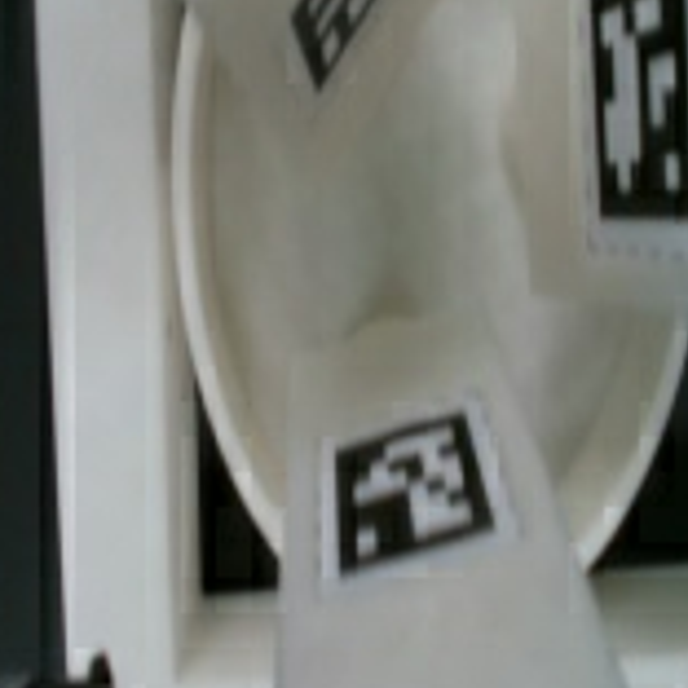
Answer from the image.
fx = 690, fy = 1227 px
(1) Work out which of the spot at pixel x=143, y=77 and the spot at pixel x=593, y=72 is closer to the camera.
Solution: The spot at pixel x=593, y=72
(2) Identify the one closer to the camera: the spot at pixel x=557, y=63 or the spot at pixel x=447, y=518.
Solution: The spot at pixel x=447, y=518
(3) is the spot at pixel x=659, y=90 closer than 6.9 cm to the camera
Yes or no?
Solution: No
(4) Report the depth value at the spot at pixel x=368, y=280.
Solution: 15.4 cm
